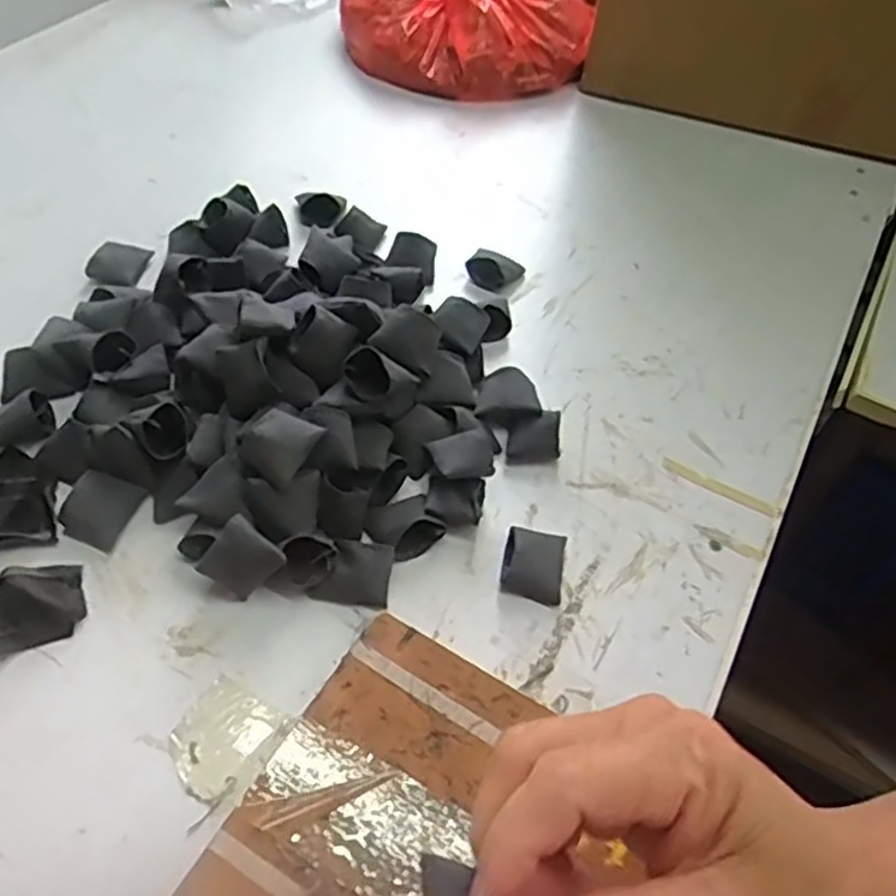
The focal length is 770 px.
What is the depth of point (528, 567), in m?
0.443
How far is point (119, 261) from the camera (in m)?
0.581
